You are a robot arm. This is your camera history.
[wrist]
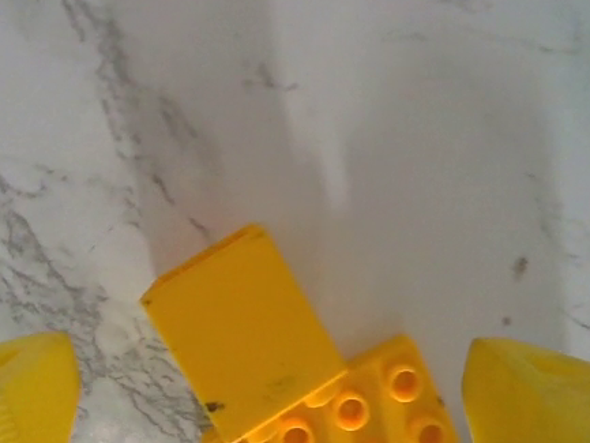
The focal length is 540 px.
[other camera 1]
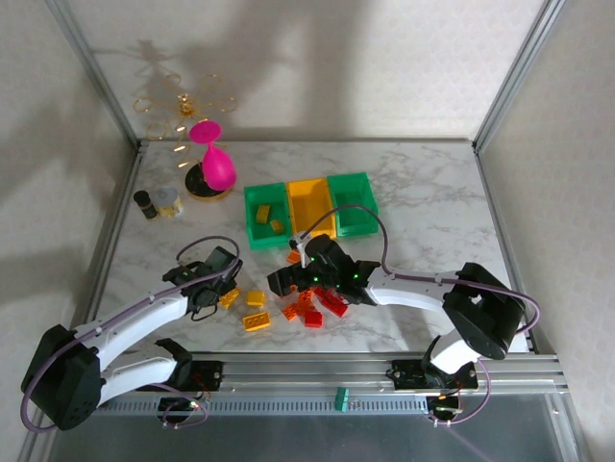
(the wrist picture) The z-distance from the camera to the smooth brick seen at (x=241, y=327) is 0.118 m.
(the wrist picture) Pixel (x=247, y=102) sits 0.148 m from the camera.
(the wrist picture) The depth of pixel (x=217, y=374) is 0.118 m.
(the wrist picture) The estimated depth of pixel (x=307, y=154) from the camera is 0.151 m.
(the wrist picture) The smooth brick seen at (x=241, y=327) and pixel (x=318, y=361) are 0.019 m apart.
